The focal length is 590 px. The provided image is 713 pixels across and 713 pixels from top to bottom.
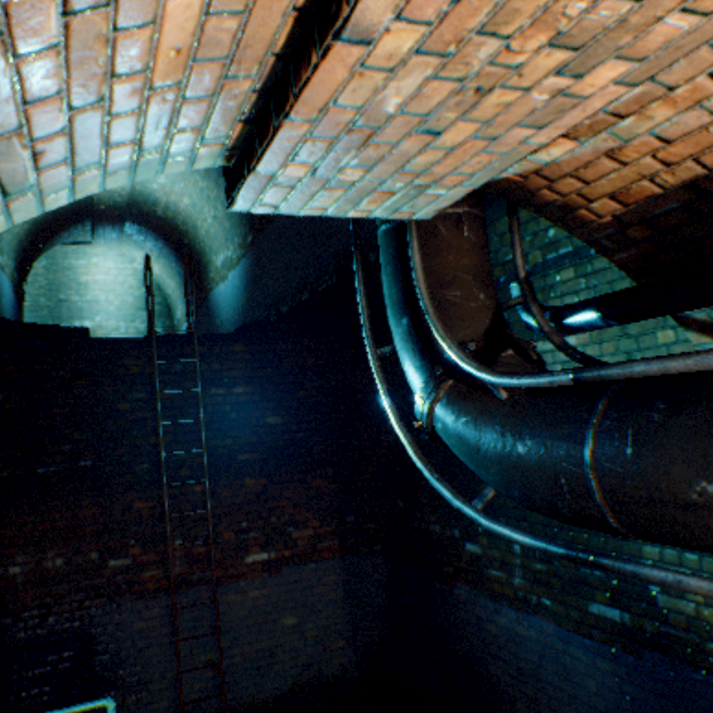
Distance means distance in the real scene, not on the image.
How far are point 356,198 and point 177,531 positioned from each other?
16.4 feet

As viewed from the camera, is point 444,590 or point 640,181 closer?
point 640,181

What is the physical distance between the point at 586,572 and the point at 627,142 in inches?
126

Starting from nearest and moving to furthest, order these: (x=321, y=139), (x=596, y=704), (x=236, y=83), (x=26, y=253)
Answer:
1. (x=236, y=83)
2. (x=321, y=139)
3. (x=596, y=704)
4. (x=26, y=253)

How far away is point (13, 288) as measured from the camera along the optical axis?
41.8 feet

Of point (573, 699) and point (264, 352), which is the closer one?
point (573, 699)

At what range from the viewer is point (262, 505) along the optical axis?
21.1 ft

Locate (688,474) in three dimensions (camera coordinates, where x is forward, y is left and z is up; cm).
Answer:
(139, -75, -27)

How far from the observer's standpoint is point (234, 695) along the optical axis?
605 cm

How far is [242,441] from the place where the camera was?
21.1ft

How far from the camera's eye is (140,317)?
66.8 feet

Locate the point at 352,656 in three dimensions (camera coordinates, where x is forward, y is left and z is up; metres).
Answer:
(6.63, 0.06, -3.48)

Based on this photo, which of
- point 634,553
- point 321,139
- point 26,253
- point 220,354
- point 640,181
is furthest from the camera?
point 26,253

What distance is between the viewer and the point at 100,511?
18.7 feet

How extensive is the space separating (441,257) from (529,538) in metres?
1.18

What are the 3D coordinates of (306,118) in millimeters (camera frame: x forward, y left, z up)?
(1492, 130, 583)

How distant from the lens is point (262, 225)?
1064 cm

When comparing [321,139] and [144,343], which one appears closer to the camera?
[321,139]

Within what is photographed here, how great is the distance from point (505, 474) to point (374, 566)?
5163 mm

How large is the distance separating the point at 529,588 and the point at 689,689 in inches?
52.4

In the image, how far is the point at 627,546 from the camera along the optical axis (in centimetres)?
390

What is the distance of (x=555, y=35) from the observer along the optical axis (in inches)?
50.8

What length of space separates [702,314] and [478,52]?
1828mm
